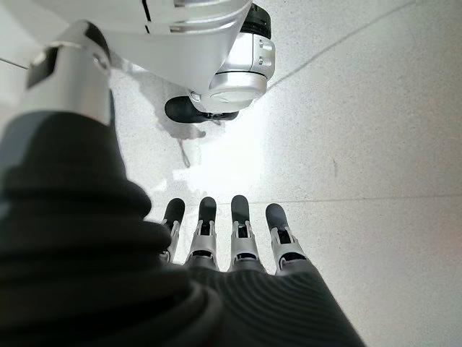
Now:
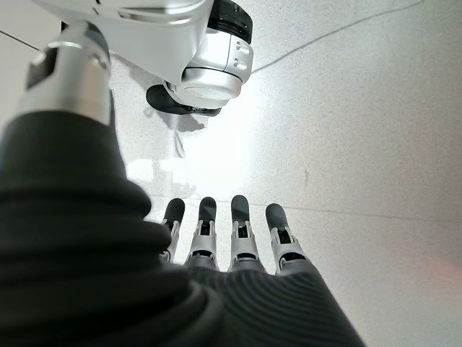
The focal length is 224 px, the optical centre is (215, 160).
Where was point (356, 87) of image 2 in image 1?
[374, 68]
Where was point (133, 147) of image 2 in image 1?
[158, 160]
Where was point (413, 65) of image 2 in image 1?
[431, 36]
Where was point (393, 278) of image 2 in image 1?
[441, 260]
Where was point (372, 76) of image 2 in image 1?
[390, 53]
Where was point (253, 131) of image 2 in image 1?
[274, 128]
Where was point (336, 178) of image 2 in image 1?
[366, 163]
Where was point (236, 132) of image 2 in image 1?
[256, 132]
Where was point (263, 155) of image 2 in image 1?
[287, 150]
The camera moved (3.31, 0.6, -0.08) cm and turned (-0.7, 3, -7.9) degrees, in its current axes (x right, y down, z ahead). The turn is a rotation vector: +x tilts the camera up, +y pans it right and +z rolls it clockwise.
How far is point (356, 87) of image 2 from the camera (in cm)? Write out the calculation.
Same point in image 1: (374, 68)
Lens distortion: too large to triangulate
Estimated depth ≈ 64.7 cm
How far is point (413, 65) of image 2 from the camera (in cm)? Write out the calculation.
Same point in image 1: (431, 36)
Lens distortion: too large to triangulate
Estimated depth ≈ 66.6 cm
